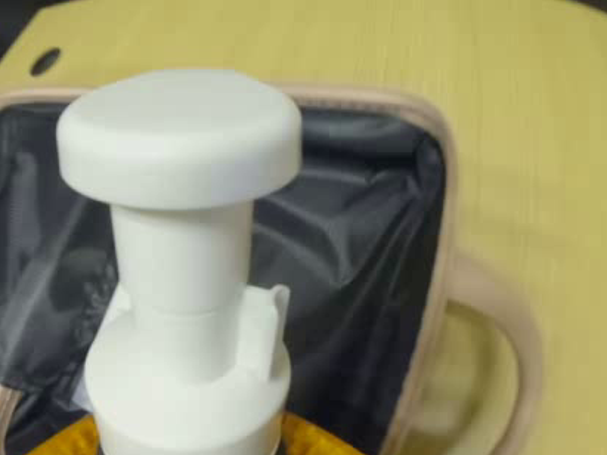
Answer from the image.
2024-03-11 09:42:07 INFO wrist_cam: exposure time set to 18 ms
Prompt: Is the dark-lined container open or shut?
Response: It is open.

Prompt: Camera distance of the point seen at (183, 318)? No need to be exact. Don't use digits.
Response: Seven centimetres

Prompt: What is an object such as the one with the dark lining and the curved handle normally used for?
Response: It is normally used for carrying and storing items.

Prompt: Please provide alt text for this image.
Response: A white plastic object with a round, flat top is seen above an open, dark-lined bag on a light wooden surface.

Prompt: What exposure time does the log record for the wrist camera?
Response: 18 ms

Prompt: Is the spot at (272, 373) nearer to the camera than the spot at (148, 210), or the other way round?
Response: The spot at (148, 210)

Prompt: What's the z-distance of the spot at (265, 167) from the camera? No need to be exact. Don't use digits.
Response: Six centimetres

